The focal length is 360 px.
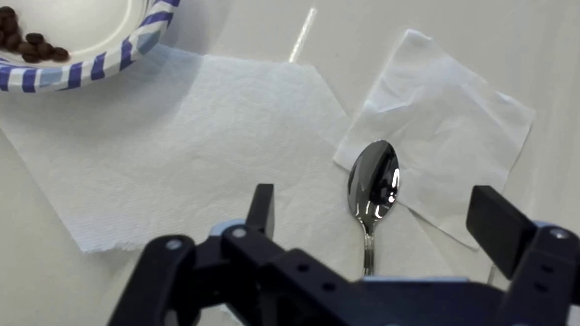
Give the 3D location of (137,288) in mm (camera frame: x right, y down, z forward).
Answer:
(-37, 31, 91)

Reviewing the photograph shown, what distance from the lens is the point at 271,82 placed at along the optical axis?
0.25 metres

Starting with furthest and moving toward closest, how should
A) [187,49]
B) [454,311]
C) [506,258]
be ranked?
[187,49]
[506,258]
[454,311]

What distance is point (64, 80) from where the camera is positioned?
0.19 m

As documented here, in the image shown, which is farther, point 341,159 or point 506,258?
point 341,159

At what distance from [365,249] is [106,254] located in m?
0.16

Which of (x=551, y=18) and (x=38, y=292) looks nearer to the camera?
(x=38, y=292)

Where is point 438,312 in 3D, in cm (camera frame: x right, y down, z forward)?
(3.5, 3.5, 8.4)

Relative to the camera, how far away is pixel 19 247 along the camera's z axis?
0.673ft

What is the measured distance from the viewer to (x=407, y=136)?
10.14 inches

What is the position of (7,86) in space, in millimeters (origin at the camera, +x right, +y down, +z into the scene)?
(-140, -38, 185)

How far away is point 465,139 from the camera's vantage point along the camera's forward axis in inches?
10.47

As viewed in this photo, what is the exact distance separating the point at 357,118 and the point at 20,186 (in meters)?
0.21

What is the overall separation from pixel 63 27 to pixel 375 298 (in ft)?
0.80

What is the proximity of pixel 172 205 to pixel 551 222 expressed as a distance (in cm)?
27.7

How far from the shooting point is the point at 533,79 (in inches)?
11.43

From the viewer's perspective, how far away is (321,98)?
0.824ft

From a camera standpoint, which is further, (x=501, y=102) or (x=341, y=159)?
(x=501, y=102)

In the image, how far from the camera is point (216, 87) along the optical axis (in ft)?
0.79

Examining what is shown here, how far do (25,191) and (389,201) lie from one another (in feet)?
0.71

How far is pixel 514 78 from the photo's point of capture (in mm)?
287

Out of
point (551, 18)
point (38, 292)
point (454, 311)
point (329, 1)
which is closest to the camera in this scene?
point (454, 311)

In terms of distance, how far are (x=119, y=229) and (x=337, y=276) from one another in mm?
165
